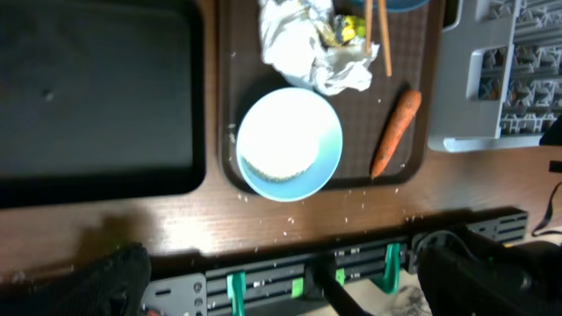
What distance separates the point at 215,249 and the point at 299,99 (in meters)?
0.201

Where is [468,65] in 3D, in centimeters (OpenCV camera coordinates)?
(23.8, -12.0, 36.4)

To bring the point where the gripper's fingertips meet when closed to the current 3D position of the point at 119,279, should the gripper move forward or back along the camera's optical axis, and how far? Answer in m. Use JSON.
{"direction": "back", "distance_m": 0.017}

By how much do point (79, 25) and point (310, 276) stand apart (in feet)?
1.211

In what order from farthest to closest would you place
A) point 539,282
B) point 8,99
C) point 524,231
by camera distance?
point 524,231 > point 539,282 > point 8,99

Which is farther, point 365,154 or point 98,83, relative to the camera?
point 365,154

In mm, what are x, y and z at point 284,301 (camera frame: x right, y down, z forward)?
(2, 190, 377)

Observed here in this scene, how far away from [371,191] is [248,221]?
18.3 cm

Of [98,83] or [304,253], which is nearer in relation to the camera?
[98,83]

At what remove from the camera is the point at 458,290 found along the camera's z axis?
0.250 ft

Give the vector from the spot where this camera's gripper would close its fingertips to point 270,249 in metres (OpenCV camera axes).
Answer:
(-0.016, 0.084, 0.273)

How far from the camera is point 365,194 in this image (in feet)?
1.346

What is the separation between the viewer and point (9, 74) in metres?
0.239

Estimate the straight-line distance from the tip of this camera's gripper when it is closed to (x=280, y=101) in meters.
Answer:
0.223

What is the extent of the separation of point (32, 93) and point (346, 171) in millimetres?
343

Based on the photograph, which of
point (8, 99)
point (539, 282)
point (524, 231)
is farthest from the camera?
point (524, 231)

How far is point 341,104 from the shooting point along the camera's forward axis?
36.4 cm

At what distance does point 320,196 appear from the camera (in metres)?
0.382

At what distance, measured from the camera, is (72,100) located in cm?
25.9

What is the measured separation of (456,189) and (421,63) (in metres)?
0.226

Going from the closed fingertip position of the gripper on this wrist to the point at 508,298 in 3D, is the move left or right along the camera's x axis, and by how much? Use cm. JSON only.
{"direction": "right", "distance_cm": 4.9}

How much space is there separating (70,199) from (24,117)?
83 millimetres

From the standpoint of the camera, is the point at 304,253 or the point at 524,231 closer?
the point at 304,253

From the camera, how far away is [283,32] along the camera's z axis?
296 mm

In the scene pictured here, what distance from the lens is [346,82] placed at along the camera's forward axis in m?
0.305

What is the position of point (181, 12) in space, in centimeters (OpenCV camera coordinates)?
(-9.9, -14.2, 27.6)

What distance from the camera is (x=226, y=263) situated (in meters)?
0.341
